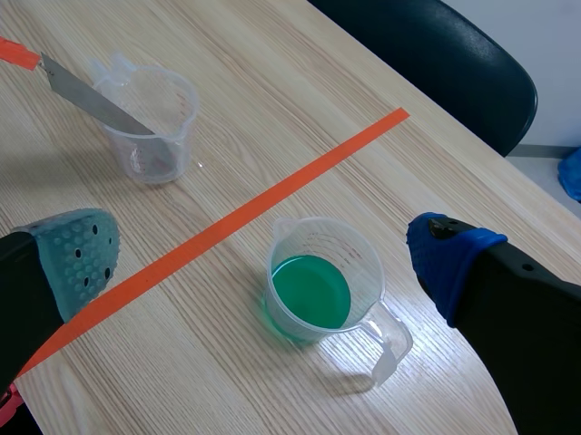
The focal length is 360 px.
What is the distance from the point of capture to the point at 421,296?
37.3 cm

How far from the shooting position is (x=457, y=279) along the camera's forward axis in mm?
91

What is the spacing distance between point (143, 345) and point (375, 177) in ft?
1.025

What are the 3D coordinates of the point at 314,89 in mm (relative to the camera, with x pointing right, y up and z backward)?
(26, 179, -504)

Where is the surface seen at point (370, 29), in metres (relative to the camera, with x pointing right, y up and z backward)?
(0.127, 0.317, -0.599)

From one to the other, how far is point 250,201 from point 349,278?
137 millimetres

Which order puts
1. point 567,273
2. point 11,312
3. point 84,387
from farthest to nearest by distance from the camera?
point 567,273 > point 84,387 > point 11,312

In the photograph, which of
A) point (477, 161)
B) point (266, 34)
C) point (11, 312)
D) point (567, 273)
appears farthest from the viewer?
point (266, 34)

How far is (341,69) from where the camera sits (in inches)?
21.27

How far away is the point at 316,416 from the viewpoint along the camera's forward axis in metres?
0.294

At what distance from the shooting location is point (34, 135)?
1.213 ft

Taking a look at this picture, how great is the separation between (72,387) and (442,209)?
1.368 feet

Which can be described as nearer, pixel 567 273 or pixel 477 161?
pixel 567 273

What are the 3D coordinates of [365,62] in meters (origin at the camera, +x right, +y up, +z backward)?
(0.110, 0.245, -0.563)

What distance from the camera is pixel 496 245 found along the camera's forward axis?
0.280ft

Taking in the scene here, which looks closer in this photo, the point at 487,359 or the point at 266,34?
the point at 487,359

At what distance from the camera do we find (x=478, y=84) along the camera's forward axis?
539mm

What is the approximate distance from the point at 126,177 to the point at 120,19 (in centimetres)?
27.1

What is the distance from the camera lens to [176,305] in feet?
1.035

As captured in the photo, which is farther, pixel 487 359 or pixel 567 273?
pixel 567 273

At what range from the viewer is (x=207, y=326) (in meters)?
0.312

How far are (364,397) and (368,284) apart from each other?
104mm

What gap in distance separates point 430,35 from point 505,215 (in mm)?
310
